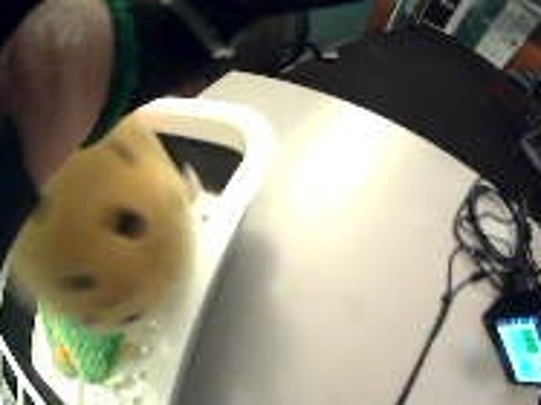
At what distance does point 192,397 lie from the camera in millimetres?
177

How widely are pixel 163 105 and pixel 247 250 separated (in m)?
0.19

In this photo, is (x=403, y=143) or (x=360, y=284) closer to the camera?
(x=360, y=284)

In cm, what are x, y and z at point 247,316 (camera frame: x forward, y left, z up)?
(22.4, 2.6, -11.6)

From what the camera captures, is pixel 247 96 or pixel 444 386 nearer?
pixel 444 386

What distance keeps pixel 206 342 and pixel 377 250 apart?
221mm

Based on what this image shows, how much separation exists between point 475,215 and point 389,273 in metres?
0.19

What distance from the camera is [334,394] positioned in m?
0.17

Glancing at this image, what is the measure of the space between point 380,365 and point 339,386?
0.161 ft

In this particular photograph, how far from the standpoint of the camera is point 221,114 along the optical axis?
8.21 inches

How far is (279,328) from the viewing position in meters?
0.21

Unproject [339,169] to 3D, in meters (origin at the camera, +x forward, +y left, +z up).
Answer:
(0.327, -0.096, 0.049)

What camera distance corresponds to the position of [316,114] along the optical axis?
15.66 inches

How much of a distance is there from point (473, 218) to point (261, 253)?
316 millimetres

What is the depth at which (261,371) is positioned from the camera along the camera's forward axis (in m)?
0.19

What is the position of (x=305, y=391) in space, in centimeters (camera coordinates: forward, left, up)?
(17.5, -2.8, -18.1)

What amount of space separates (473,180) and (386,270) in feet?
0.87

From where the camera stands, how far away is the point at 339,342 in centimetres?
20.2

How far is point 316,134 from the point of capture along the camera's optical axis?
369 millimetres

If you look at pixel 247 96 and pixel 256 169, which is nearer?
pixel 256 169

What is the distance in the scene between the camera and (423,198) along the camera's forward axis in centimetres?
29.8
